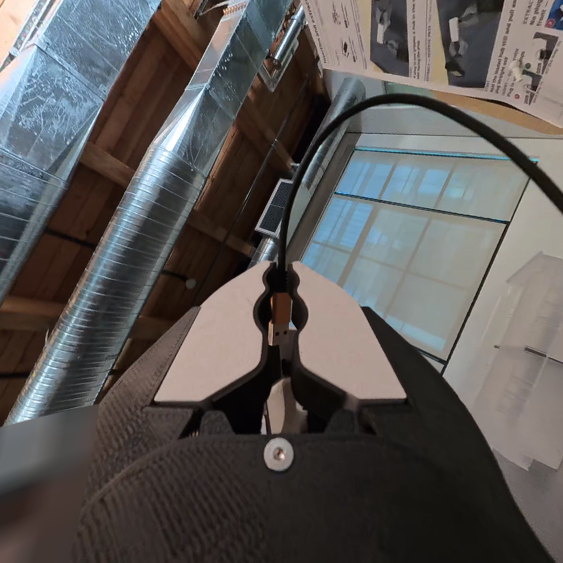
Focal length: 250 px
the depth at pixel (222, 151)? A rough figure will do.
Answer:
approximately 281 centimeters
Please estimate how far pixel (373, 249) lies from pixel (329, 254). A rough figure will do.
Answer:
approximately 58 centimeters
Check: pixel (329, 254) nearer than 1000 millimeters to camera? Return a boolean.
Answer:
false
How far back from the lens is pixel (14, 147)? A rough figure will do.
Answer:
approximately 126 centimeters
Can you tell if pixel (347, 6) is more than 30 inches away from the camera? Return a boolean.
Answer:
false
